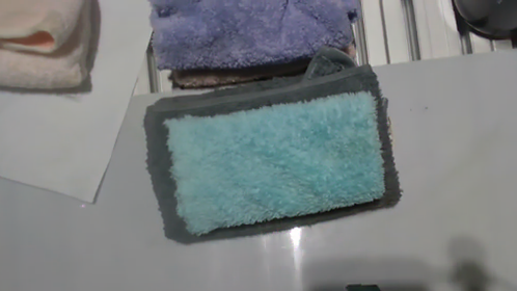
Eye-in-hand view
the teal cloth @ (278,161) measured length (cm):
14.4
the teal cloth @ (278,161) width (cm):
8.0
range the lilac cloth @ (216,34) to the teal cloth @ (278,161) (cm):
11.0
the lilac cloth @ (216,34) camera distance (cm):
35.3
